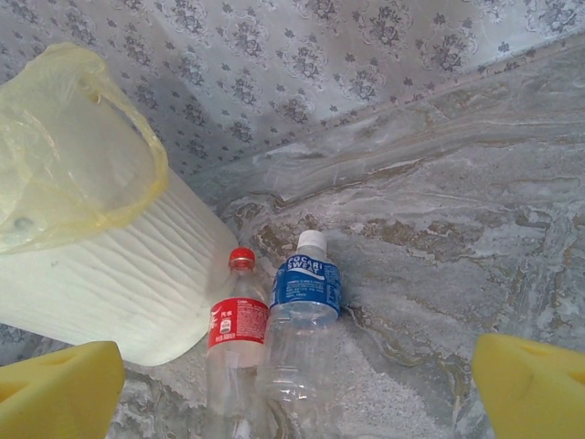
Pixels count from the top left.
From the camera's perspective, if the gripper moves sideways to knock the red-labelled bottle seen at x=236, y=329 aside, is the gripper side farthest from the red-labelled bottle seen at x=236, y=329 its left or right?
Answer: right
Suppose the gripper grabbed at its current spot and missed the red-labelled bottle seen at x=236, y=329; from the camera's view, was the red-labelled bottle seen at x=236, y=329 to the left or right of the miss?
Answer: left
